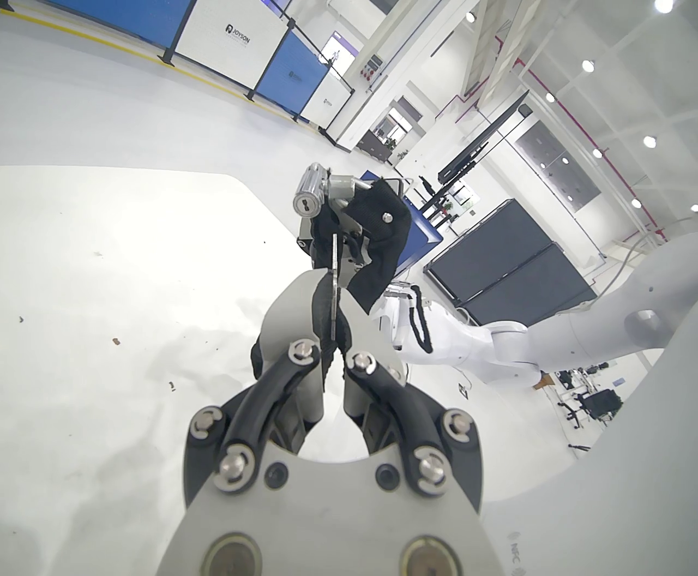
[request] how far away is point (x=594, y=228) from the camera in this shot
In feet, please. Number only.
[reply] 16.6
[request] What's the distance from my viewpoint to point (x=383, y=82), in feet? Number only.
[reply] 14.8
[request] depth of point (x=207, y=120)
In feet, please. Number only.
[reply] 7.9
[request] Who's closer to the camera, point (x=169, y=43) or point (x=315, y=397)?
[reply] point (x=315, y=397)
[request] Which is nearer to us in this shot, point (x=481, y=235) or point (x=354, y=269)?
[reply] point (x=354, y=269)
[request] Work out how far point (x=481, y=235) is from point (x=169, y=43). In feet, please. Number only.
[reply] 13.8
